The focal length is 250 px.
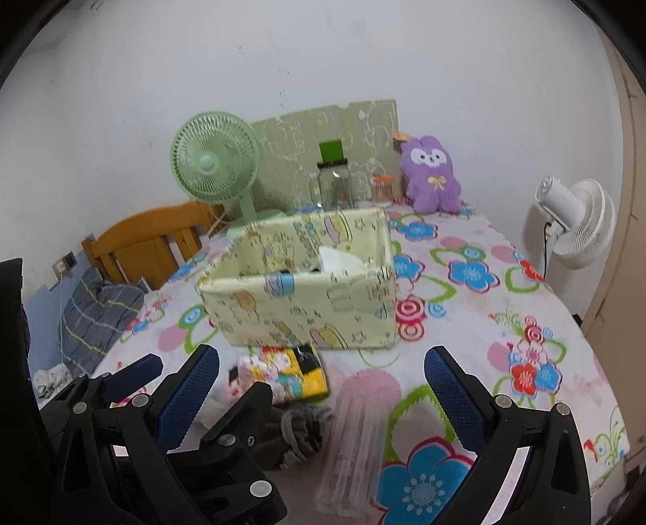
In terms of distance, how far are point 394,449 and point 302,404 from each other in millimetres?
91

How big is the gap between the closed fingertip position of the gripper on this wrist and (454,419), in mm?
77

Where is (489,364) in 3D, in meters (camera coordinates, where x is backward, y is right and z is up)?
(-0.192, 0.166, -0.087)

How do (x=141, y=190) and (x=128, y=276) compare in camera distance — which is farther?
(x=128, y=276)

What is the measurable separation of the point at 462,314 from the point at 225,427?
10.59 inches

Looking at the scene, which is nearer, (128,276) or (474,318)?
(474,318)

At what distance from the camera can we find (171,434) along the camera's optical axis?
0.209ft

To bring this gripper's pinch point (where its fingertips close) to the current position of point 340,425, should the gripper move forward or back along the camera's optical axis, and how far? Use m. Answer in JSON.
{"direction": "forward", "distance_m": 0.054}

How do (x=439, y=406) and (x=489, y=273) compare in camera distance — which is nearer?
(x=439, y=406)

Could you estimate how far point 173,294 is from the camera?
16.93 inches

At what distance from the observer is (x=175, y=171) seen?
1.525 ft

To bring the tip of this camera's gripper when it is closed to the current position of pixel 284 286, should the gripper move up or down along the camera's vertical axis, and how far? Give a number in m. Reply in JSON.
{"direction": "up", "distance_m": 0.029}

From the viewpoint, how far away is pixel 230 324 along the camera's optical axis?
0.827ft

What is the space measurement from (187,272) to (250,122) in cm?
44.7

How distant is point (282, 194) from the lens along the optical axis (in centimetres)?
70.1

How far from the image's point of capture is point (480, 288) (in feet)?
0.938

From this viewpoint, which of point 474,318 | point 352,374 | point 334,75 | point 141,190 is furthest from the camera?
point 141,190

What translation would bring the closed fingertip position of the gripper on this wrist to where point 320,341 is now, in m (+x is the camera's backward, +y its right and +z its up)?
(-0.116, -0.001, -0.028)

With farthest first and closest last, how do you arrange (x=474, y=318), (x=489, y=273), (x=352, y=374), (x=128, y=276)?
(x=128, y=276)
(x=489, y=273)
(x=474, y=318)
(x=352, y=374)

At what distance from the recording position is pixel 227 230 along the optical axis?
2.074 ft

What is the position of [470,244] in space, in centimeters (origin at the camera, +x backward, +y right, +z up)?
(-38.2, 26.6, 5.8)

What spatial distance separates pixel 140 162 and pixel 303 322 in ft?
2.935

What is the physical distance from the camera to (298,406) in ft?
0.655

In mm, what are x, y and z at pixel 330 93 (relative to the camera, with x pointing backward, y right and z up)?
(-524, 24, 483)

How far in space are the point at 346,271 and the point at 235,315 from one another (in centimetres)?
12.5

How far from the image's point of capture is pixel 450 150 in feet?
1.830

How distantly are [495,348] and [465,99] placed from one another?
0.654 m
